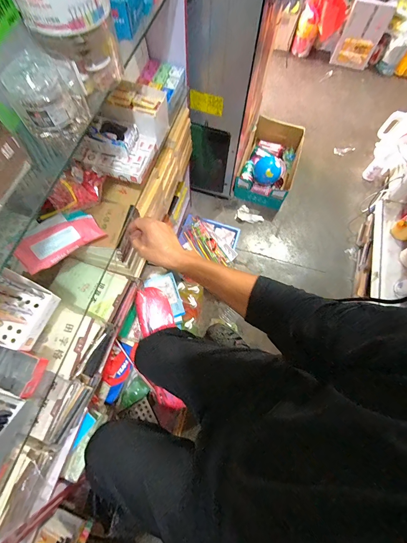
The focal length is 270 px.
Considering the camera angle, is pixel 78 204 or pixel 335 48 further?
pixel 335 48

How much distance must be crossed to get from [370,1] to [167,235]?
2339 mm

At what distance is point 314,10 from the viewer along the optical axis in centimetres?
179.3

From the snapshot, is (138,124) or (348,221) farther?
(348,221)

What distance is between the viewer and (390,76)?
2.018 m

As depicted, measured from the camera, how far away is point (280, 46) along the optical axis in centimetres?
203.7

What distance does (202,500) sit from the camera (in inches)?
18.56

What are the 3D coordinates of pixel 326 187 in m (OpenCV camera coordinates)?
(0.694, -0.474, 1.495)

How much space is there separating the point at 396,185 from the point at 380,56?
1449 mm

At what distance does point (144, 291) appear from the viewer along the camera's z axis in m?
1.032

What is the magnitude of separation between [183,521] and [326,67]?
270.3cm

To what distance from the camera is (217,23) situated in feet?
2.376

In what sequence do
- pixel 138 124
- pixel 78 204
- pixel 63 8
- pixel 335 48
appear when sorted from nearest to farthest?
pixel 63 8, pixel 78 204, pixel 138 124, pixel 335 48

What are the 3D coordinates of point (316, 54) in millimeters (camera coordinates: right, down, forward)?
(849, -1634, 1998)

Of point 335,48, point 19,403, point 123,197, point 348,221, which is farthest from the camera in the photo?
point 335,48

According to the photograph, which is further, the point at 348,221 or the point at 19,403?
the point at 348,221

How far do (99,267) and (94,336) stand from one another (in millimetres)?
211

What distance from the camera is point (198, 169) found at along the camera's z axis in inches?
49.77

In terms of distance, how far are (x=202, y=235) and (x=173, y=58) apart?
64.7cm

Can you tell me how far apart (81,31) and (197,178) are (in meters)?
0.989

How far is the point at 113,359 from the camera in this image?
0.963 metres

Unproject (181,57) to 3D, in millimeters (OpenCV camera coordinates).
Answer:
(-64, -610, 758)

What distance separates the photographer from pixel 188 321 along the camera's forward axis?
1.046 metres
